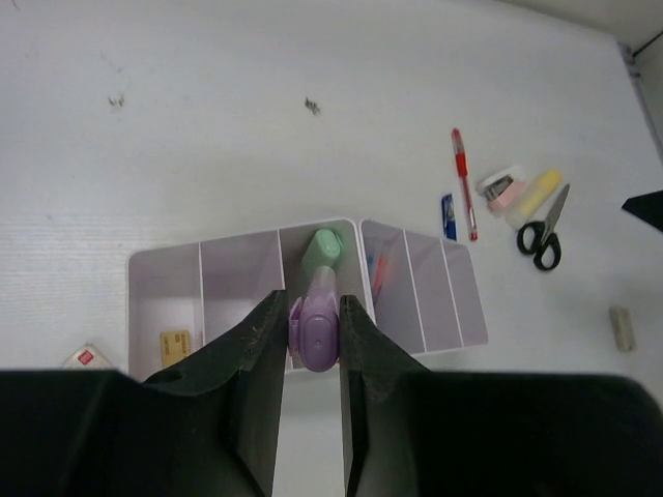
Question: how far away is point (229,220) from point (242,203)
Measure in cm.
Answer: 2

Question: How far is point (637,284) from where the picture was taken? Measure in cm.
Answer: 55

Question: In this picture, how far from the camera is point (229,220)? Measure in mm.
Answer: 380

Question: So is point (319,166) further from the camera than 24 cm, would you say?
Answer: Yes.

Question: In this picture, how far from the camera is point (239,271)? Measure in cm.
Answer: 35

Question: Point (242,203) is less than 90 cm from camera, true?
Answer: Yes.

